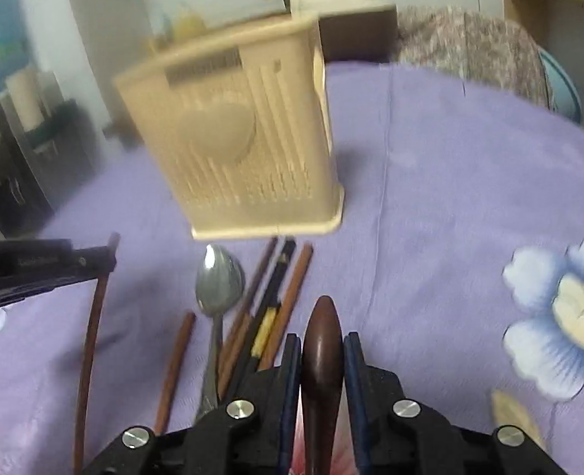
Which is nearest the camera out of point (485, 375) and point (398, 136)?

Point (485, 375) is closer.

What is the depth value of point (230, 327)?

Looks like 216 millimeters.

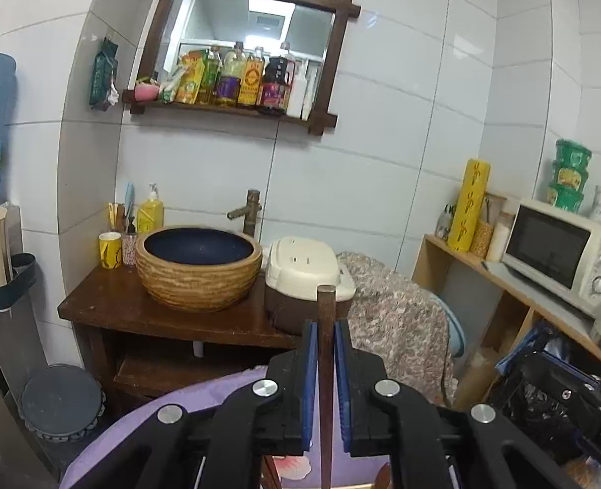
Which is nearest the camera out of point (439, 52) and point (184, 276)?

Point (184, 276) is closer.

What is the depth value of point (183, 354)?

Looks like 996 millimeters.

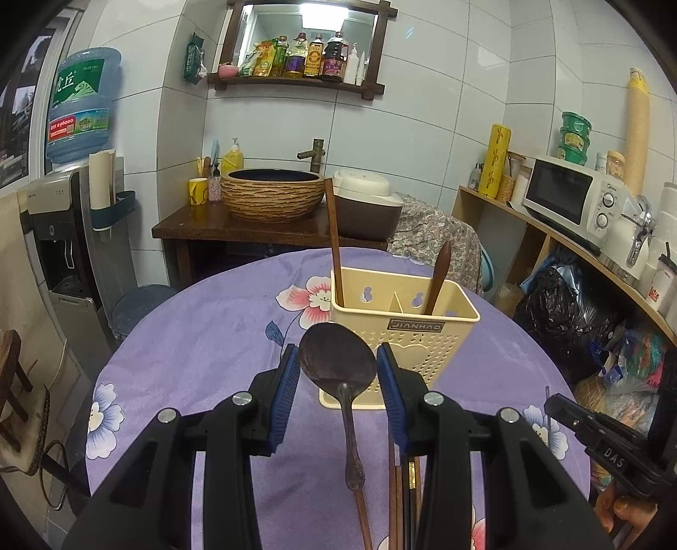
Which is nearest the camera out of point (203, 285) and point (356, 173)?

Point (203, 285) is closer.

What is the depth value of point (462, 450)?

Looks like 54 millimeters.

